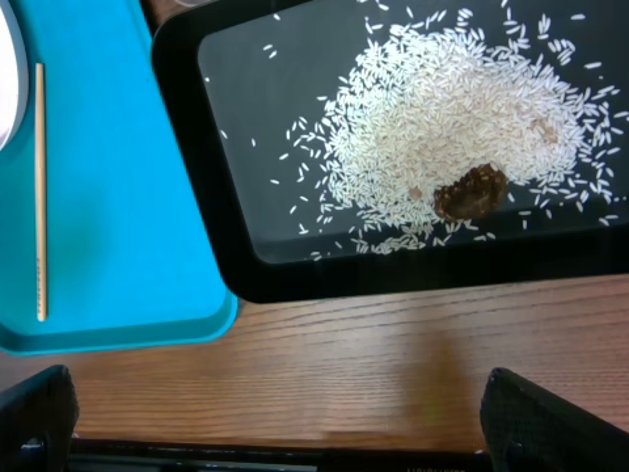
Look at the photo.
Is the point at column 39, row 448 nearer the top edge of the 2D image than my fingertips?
No.

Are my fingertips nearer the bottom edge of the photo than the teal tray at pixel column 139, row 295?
Yes.

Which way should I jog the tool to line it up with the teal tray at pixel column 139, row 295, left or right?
Left.

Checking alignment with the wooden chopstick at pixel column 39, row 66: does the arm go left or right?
Left.

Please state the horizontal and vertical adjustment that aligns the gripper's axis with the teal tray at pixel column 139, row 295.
Left by 122 mm / down by 132 mm.

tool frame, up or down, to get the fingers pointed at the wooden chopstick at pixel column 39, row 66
Up.

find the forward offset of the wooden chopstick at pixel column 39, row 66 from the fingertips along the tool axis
253 mm.

